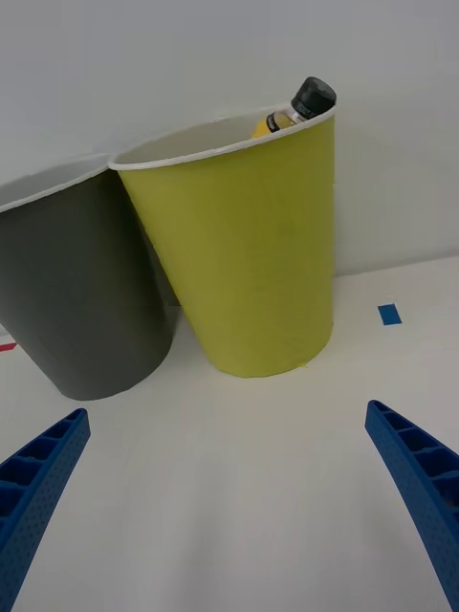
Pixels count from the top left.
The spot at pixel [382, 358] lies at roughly 0.373 metres from the camera.
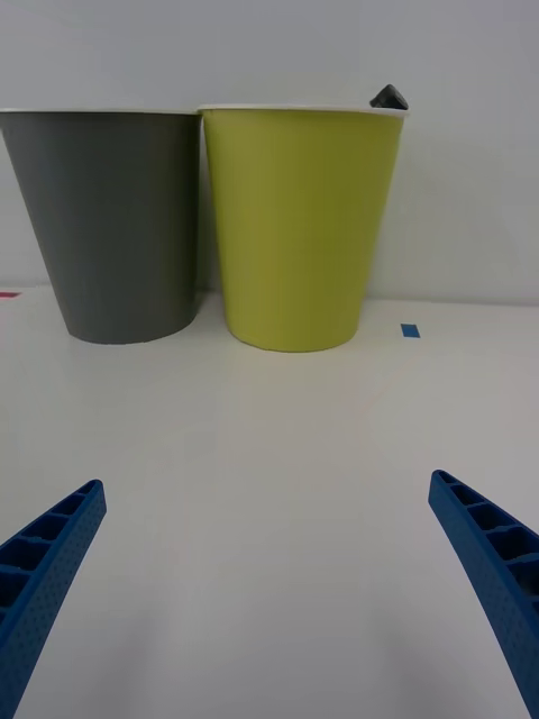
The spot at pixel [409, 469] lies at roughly 0.315 metres from the camera.
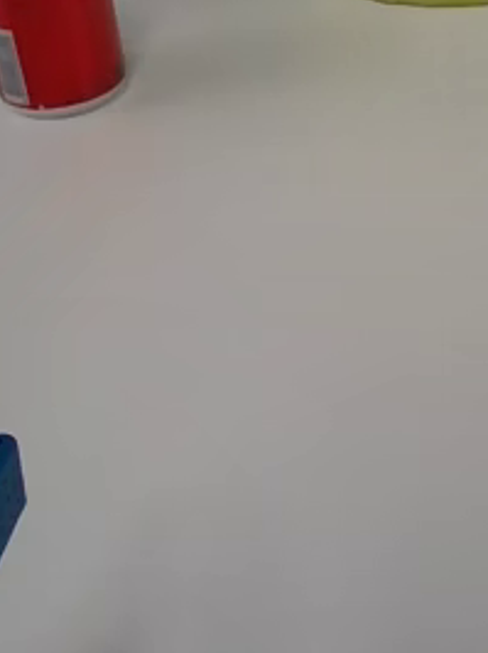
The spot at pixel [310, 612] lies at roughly 0.218 metres from the camera.
